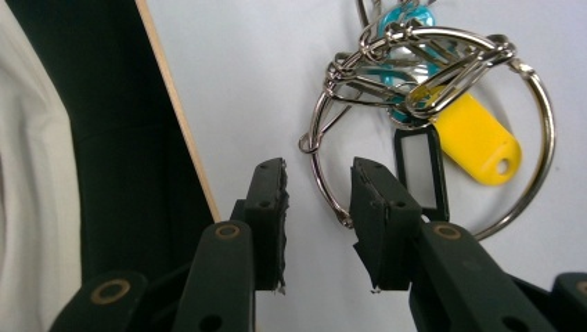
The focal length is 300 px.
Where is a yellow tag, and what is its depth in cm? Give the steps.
Pixel: (478, 141)
Endpoints: (458, 165), (499, 122)
Apparent size = √((499 - 458)² + (165 - 122)²) = 59 px
Physical size ≈ 2.2 cm
Distance from the camera = focal length · physical size / apparent size = 300 · 2.2 / 59 = 11.2 cm
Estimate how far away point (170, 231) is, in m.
0.21
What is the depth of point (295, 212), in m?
0.14
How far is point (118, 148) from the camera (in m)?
0.22
